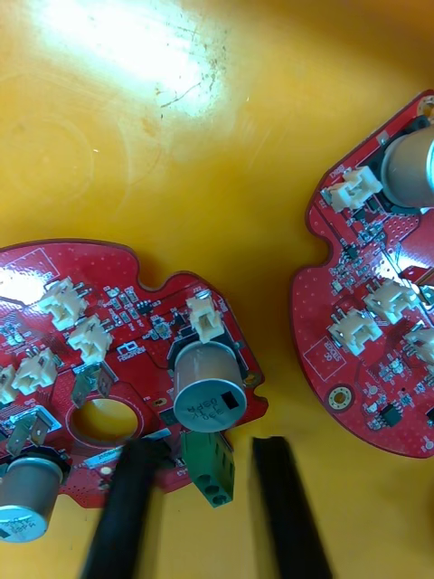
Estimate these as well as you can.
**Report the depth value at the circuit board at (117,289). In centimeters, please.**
8.1

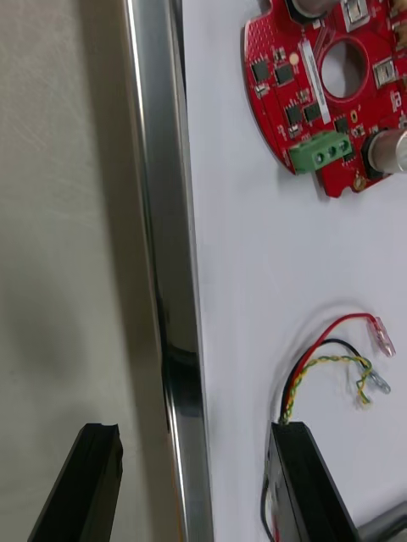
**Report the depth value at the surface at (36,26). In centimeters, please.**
9.2

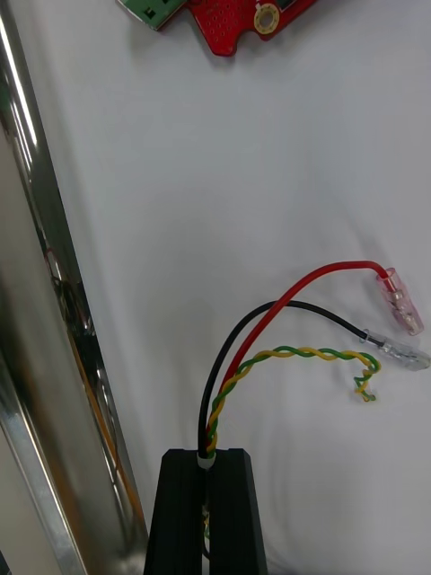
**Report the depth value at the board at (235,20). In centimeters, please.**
8.7

